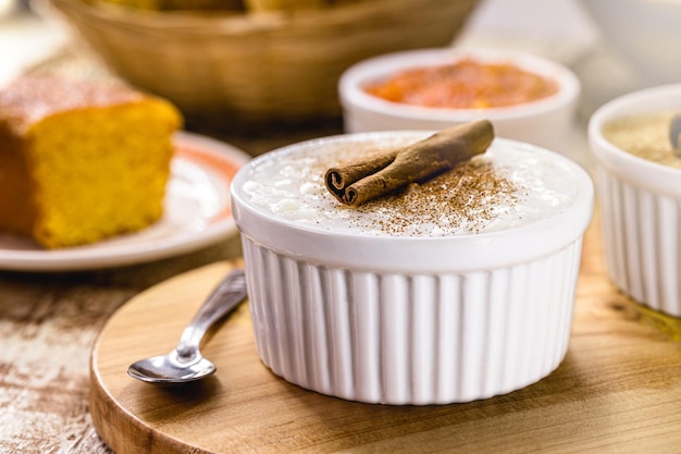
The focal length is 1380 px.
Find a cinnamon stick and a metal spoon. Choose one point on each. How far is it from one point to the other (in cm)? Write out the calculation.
Cinnamon stick: at (407, 163), depth ≈ 37.2 cm
Metal spoon: at (193, 338), depth ≈ 38.5 cm
Gap across the image ≈ 7.6 cm
Depth gap = 38.5 - 37.2 = 1.3 cm
Straight-line distance = sqrt(gap across the image^2 + depth gap^2) = sqrt(7.6^2 + 1.3^2) = 7.7 cm
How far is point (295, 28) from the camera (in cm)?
56.7
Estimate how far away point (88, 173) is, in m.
0.511
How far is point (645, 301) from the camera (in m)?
0.411
